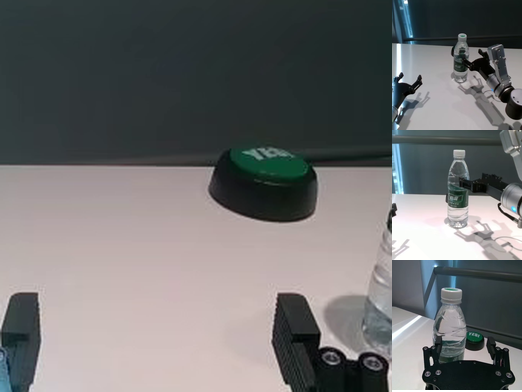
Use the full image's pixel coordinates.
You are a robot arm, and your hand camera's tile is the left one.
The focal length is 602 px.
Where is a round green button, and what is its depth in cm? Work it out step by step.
Pixel: (263, 180)
Opposite edges: (212, 179), (318, 188)
Size in pixels = sqrt((318 - 212)^2 + (188 - 179)^2) = 106 px
Physical size ≈ 8.3 cm
Depth = focal length * physical size / size in pixels = 602 * 8.3 / 106 = 47.1 cm
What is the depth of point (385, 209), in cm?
51.1
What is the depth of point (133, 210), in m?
0.46
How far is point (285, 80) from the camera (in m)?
1.19
